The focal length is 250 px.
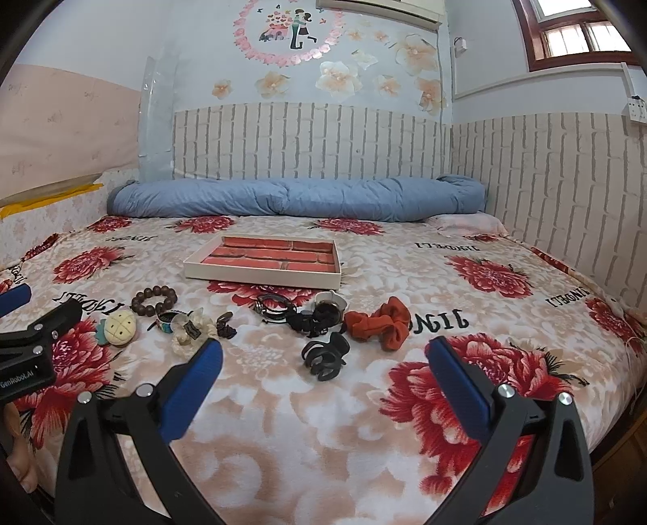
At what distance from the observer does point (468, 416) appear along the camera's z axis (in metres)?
0.067

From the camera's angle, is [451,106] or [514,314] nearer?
[514,314]

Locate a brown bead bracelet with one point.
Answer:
[154, 300]

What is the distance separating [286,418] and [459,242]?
0.938 metres

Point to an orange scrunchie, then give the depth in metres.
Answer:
(380,323), 0.311 metres

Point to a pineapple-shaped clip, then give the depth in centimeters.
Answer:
[118,329], 25.0 centimeters

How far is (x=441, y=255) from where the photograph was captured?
720 mm

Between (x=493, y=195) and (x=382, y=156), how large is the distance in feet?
2.371

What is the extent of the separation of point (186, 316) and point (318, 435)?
240mm

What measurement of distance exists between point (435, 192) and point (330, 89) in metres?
0.893

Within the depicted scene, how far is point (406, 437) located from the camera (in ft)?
0.599

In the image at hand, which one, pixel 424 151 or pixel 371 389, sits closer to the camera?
pixel 371 389

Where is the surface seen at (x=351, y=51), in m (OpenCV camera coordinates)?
(0.170, -1.358, 1.140)

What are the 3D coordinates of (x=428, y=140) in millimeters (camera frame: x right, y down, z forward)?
(691, -827, 1405)

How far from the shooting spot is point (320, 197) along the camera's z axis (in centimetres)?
108.5

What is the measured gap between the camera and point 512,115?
795 millimetres

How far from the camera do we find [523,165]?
812 millimetres

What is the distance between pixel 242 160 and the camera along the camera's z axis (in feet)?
4.496

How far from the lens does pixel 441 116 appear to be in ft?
4.390

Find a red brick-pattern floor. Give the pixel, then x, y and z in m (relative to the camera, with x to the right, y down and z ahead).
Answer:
(280, 255), at (-0.115, -0.025, 0.642)

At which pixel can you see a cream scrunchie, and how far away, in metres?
(192,331), 0.298 metres
